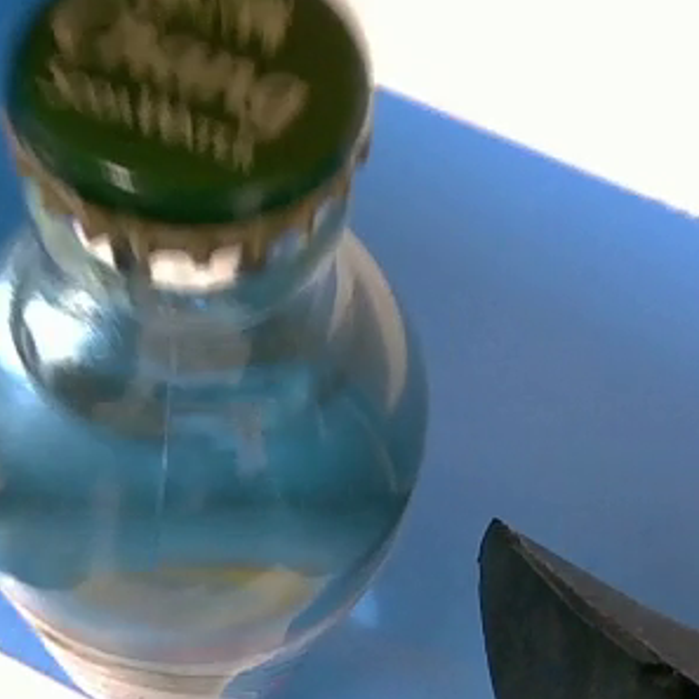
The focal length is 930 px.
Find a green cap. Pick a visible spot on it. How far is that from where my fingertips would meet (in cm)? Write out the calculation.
Where the fingertips would meet: pixel (209, 550), depth ≈ 14.9 cm
Green cap: pixel (189, 85), depth ≈ 6.3 cm
Ahead = object depth − fingertip depth = 6.3 − 14.9 = -8.6 cm
Right of the fingertips ≈ 0.2 cm
Down from the fingertips ≈ -4.3 cm
Total distance = √(ahead² + right² + down²) = √((-8.6)² + 0.2² + (-4.3)²) = 9.6 cm
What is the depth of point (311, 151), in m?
0.063
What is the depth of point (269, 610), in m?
0.114
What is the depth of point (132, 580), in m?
0.106
